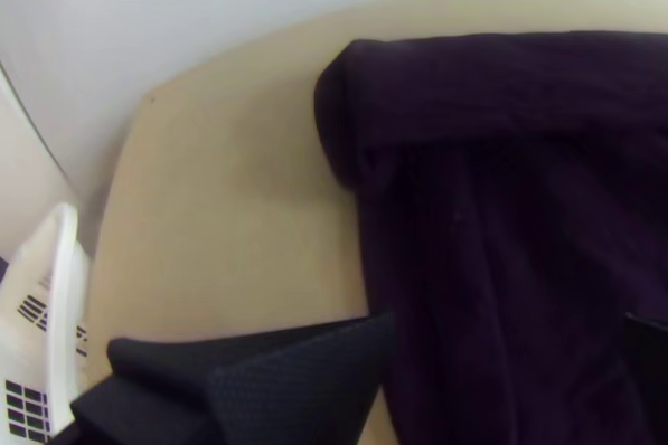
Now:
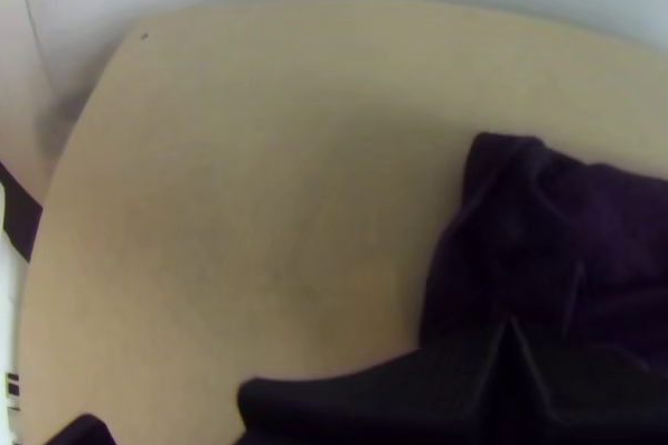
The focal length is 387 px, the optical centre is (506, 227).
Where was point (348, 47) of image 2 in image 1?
[275, 55]
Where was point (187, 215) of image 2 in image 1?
[197, 160]
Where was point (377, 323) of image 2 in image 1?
[299, 162]
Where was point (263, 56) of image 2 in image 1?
[227, 78]
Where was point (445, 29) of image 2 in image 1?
[332, 24]
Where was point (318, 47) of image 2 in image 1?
[258, 62]
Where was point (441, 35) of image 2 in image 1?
[329, 28]
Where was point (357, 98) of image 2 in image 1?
[283, 75]
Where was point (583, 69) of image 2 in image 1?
[426, 10]
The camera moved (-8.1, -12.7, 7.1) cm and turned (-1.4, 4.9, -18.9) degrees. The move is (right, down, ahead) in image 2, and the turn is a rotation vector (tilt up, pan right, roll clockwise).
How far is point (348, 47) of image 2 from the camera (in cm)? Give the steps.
Same point in image 1: (275, 55)
Lens distortion: too large to triangulate
Depth by eye ≈ 19.1 cm
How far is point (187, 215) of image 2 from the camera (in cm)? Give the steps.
Same point in image 1: (197, 160)
Lens distortion: too large to triangulate
Depth by eye ≈ 12.7 cm
